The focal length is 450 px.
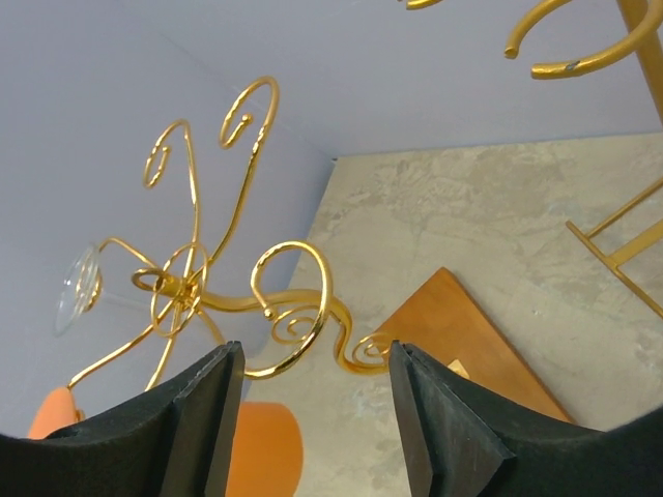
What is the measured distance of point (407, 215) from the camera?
0.599 meters

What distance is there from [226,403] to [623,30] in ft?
1.287

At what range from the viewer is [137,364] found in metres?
0.610

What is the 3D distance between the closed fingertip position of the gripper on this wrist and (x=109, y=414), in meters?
0.073

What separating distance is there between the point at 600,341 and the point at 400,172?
344mm

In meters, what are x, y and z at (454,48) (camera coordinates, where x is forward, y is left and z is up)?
(0.427, -0.116, 0.190)

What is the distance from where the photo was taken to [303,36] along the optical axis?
1.628ft

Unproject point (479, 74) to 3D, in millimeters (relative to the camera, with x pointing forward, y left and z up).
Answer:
(447, -146, 172)

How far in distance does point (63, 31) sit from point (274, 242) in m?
0.391

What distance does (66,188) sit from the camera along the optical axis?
0.534 m

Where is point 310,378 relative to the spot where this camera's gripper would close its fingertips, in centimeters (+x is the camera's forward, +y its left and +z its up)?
(46.4, 2.4, -13.9)

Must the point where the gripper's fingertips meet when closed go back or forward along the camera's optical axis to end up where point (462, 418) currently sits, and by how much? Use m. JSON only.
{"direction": "back", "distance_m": 0.069}

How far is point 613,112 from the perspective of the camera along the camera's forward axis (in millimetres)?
419

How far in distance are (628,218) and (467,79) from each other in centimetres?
20.1

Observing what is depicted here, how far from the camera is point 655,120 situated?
407 millimetres

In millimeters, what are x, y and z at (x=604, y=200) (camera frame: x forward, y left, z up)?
(429, -259, 46)

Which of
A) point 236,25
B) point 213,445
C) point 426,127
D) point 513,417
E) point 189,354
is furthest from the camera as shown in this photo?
point 189,354

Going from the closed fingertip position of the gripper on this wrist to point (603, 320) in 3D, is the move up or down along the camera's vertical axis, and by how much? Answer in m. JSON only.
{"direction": "down", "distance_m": 0.025}

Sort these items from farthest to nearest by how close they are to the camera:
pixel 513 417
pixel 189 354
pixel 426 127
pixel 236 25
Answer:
1. pixel 189 354
2. pixel 426 127
3. pixel 236 25
4. pixel 513 417

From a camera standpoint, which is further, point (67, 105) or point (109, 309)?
point (109, 309)

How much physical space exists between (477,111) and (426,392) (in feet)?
1.525

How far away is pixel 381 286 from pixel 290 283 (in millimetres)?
193

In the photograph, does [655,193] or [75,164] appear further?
[75,164]

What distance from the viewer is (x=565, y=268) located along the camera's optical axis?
431 mm

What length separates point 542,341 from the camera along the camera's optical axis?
419 millimetres

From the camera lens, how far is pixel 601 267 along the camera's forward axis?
409 mm
